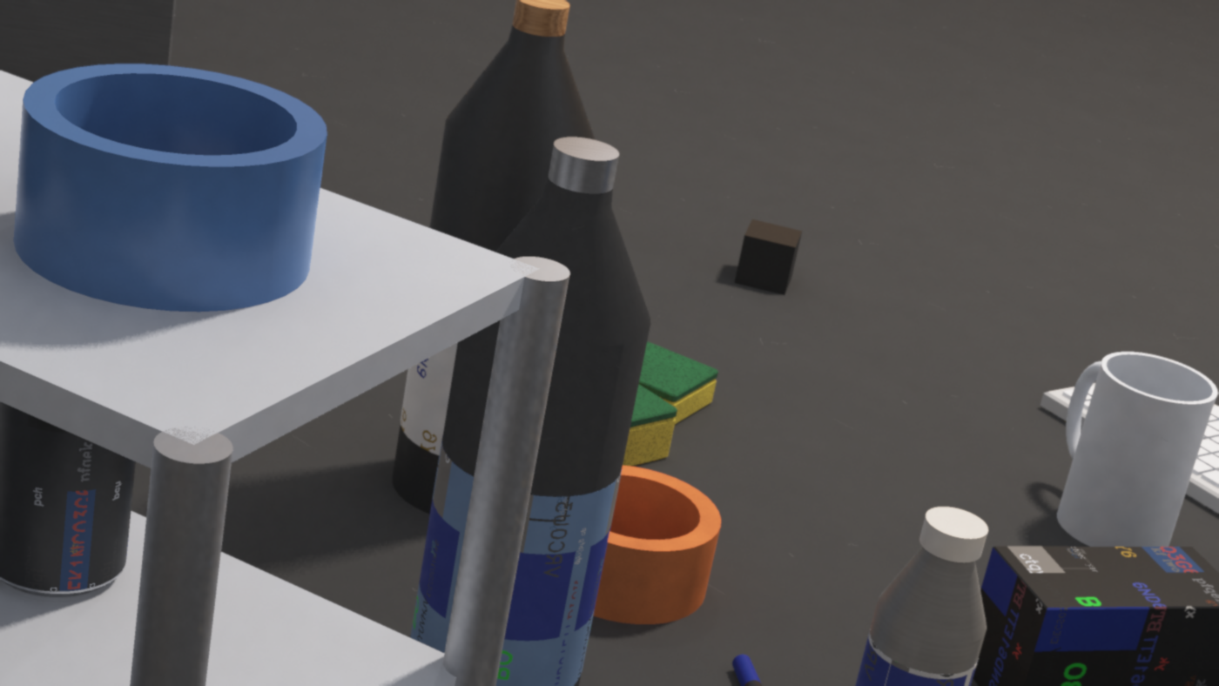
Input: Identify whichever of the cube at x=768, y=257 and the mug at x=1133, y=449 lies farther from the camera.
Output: cube
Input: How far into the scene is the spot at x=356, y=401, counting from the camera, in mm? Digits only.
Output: 1388
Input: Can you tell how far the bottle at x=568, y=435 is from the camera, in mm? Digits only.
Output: 969
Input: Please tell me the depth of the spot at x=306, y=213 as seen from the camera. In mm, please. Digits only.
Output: 672
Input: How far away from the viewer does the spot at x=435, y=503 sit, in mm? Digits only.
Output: 1016
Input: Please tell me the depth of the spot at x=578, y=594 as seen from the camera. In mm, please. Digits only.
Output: 1017
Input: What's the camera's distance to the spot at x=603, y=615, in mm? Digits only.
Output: 1191
